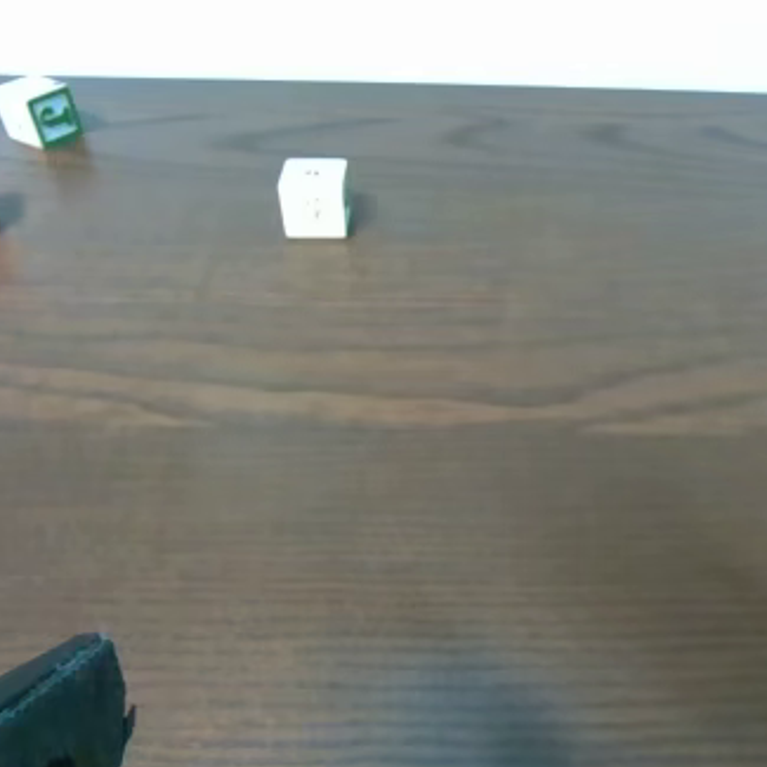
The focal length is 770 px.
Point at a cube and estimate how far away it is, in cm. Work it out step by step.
Position in the image: (36, 109)
Opposite edges: (3, 124), (70, 101)
Size in the image = sqrt((70 - 3)**2 + (124 - 101)**2) = 71 px
Actual size ~ 4.1 cm
Depth = focal length * actual size / size in the image = 770 * 4.1 / 71 = 44.5 cm
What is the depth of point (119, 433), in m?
0.286
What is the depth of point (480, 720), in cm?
21.0
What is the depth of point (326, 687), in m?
0.217
